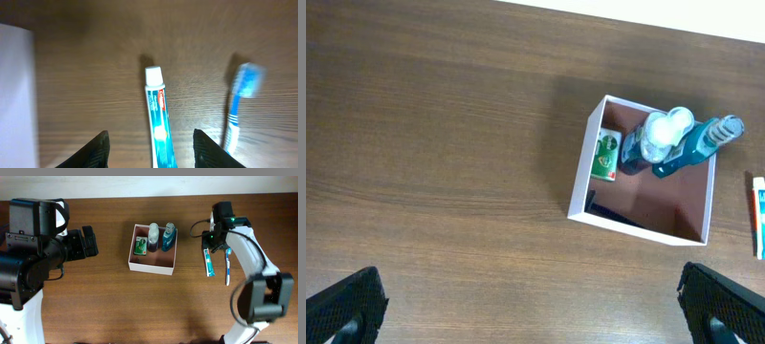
<question>What's the camera's distance to the container at pixel column 17, row 93?</question>
<answer>around 6.4 in</answer>
<question>What's the distance from my viewpoint to the spot at column 118, row 19?</question>
<answer>around 6.6 in</answer>
<question>Please report the distance between the lens and the tube at pixel column 157, row 122.</question>
<answer>around 6.7 in</answer>
<question>How big is the depth gap between the spot at column 264, row 160 and the spot at column 237, row 28?</question>
<answer>around 1.3 in</answer>
<question>Estimate the camera's range to the toothbrush at pixel column 234, row 108.</question>
<answer>around 6.9 in</answer>
